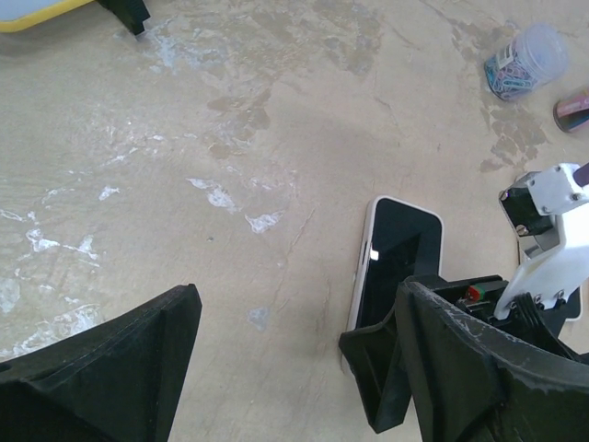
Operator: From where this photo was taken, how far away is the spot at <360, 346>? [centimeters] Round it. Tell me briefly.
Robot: The estimated depth of the spot at <360, 346> from the camera is 26 centimeters.
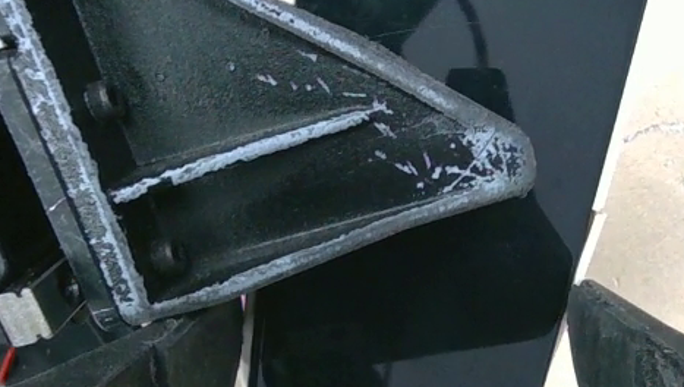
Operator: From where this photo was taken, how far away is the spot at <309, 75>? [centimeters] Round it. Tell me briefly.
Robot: The estimated depth of the spot at <309, 75> from the camera is 12 centimeters.
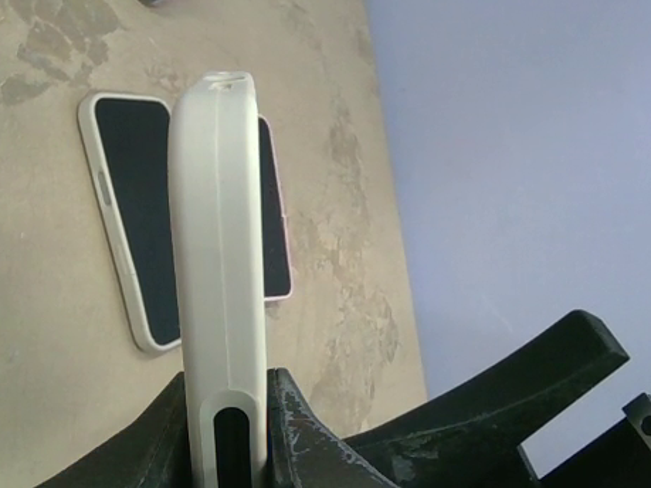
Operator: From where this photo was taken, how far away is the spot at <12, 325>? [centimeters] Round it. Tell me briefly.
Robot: The estimated depth of the spot at <12, 325> from the camera is 27 centimeters.
